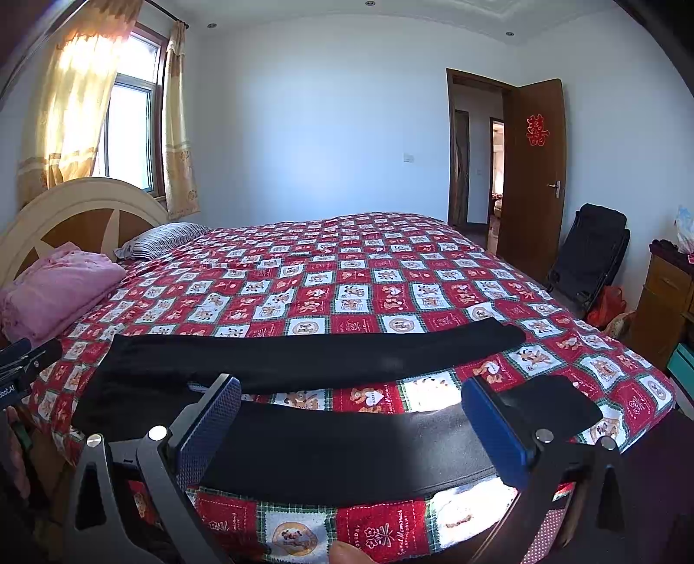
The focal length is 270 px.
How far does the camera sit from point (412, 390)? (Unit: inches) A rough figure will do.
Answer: about 14 inches
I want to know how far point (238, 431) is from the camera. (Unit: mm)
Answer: about 298 millimeters
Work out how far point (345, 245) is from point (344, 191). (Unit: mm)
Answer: about 1526 millimeters
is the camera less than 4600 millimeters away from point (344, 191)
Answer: yes
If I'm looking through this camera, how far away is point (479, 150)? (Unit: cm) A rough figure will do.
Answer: about 350 centimeters
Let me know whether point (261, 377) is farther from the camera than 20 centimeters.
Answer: yes
